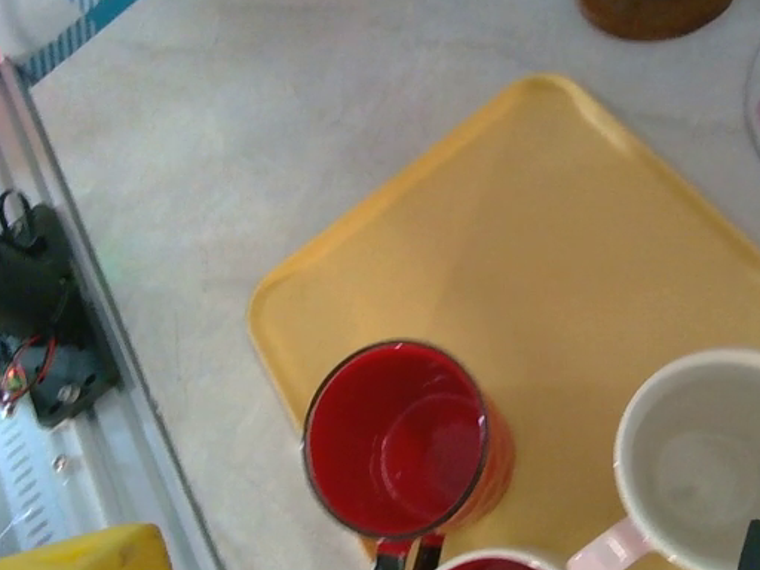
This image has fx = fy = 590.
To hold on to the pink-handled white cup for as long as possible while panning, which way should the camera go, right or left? right
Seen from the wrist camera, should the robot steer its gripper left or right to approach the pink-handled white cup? right
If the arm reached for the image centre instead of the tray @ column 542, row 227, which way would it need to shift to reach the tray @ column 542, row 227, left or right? right
